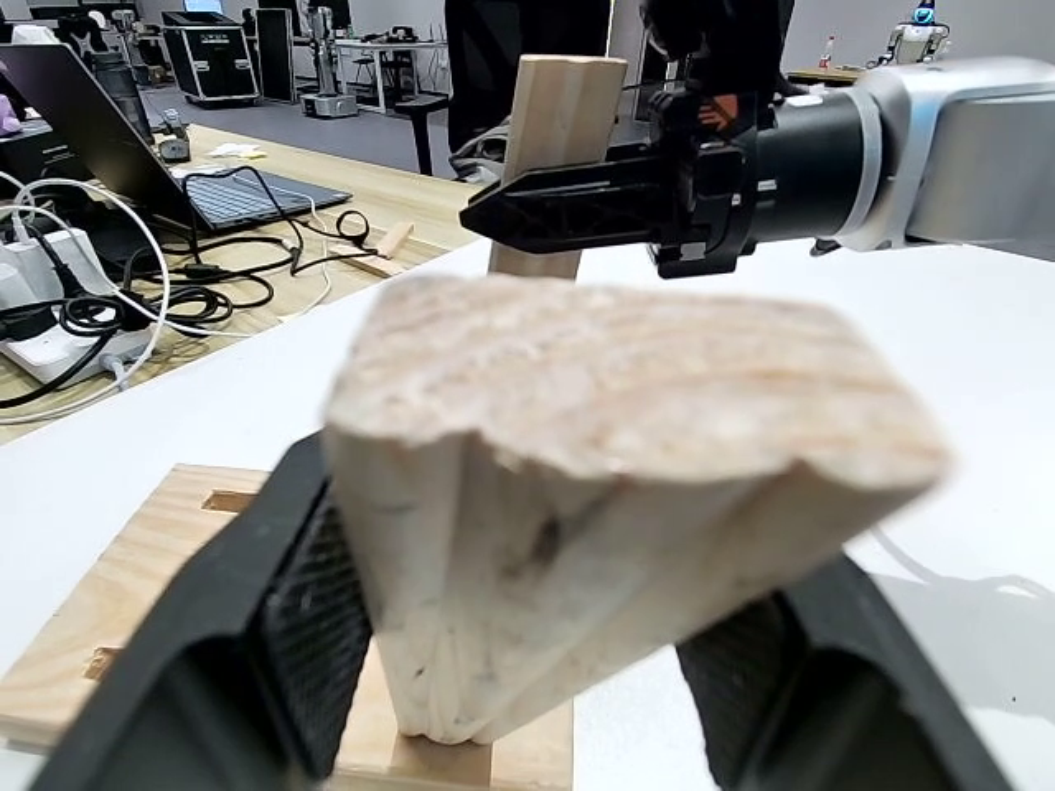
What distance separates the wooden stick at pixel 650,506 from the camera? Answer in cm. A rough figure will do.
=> roughly 5 centimeters
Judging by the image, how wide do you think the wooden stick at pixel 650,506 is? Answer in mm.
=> roughly 68 millimeters
